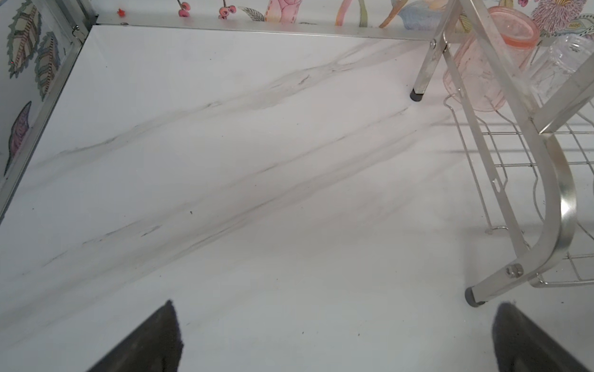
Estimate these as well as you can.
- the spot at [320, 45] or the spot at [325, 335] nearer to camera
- That's the spot at [325, 335].
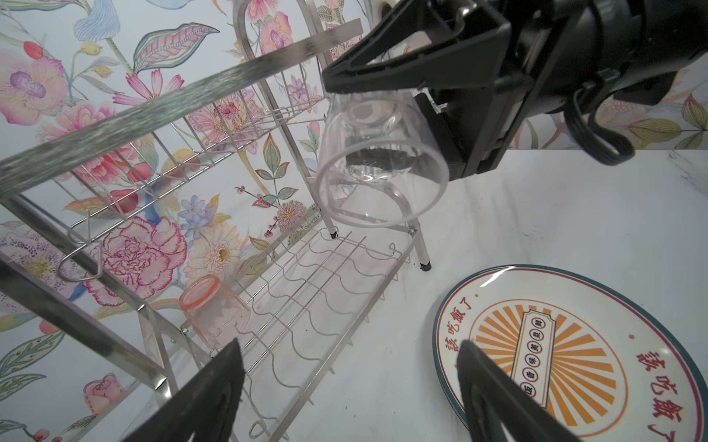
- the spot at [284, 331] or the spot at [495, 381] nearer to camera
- That's the spot at [495, 381].
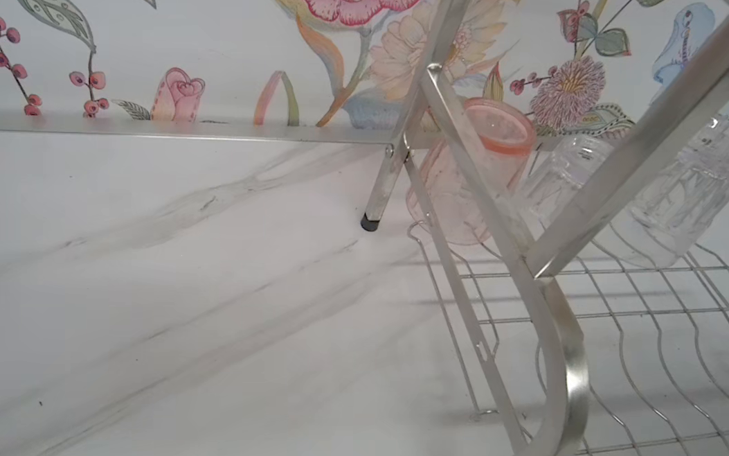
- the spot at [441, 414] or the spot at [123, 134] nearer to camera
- That's the spot at [441, 414].
